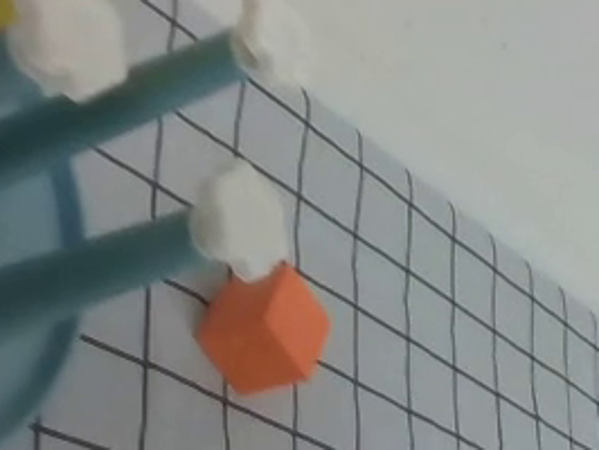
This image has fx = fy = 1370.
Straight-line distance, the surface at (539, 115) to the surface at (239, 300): eight inches.
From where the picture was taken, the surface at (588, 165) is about twenty-nine inches away.
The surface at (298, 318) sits twenty-two inches from the camera.
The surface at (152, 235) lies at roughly fourteen inches from the camera.
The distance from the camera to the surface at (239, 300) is twenty-two inches.
